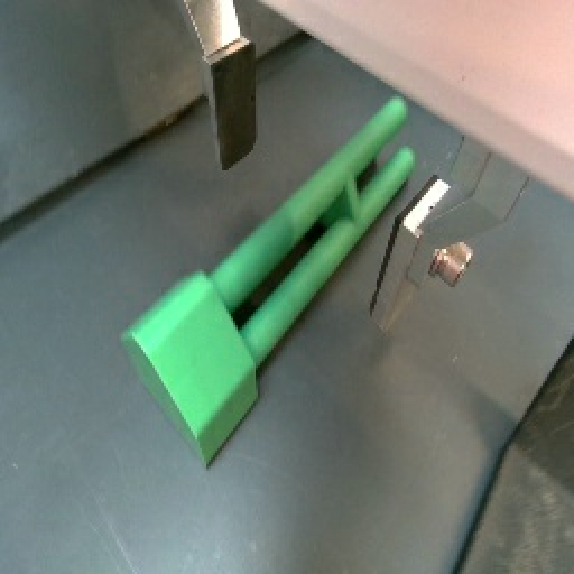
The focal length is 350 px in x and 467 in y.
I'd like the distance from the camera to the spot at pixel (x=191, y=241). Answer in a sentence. The camera is 0.169 m from the spot at pixel (x=191, y=241).
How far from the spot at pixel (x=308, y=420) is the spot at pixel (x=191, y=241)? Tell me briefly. Estimated: 0.086 m.
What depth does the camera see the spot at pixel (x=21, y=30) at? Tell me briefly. Roughly 0.168 m from the viewpoint.
